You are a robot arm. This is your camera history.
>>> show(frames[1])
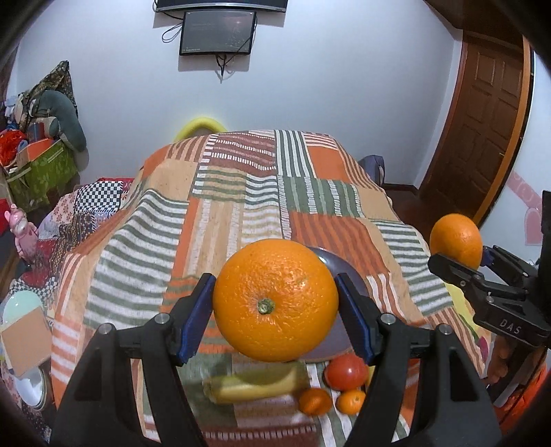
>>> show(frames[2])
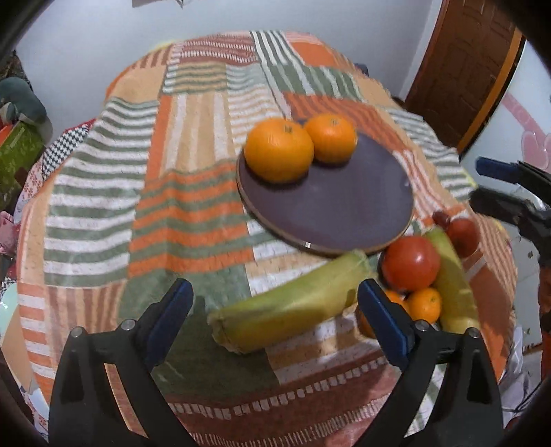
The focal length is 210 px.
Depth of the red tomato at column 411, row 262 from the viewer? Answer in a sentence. I'd say 13.3cm.
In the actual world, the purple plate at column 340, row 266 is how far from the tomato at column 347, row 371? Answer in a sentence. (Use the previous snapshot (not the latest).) My estimate is 18.1cm.
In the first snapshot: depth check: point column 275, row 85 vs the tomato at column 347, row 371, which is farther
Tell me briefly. Farther: point column 275, row 85
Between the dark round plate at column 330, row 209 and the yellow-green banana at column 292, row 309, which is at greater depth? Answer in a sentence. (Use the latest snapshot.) The dark round plate is farther.
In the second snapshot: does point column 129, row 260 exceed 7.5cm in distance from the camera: Yes
